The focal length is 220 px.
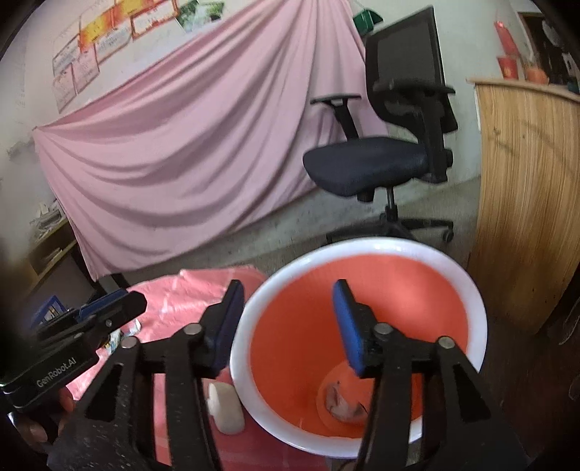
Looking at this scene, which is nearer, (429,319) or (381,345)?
(381,345)

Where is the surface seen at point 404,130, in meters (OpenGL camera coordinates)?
(0.570, 0.490, -0.891)

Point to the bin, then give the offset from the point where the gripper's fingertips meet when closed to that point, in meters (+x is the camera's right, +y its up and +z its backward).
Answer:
(363,254), offset (0.107, 0.004, -0.171)

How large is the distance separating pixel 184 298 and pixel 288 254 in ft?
2.903

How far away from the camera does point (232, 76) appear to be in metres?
0.777

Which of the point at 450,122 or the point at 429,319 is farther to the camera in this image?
the point at 450,122

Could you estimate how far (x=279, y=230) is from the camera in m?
1.189

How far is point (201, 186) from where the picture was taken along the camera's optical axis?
95.3 centimetres

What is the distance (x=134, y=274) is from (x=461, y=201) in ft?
6.841

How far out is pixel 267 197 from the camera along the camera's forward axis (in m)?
1.017

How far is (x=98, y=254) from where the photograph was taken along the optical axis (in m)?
0.919

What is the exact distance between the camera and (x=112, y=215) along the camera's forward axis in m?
0.906

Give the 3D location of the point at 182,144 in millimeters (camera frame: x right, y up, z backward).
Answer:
(-456, 380, -852)

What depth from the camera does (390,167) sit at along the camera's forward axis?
470 mm

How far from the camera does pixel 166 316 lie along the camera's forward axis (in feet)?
0.870

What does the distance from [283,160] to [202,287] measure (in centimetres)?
74.8

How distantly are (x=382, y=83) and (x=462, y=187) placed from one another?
1.301 m

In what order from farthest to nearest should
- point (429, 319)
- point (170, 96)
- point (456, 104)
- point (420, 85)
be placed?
point (456, 104), point (170, 96), point (420, 85), point (429, 319)
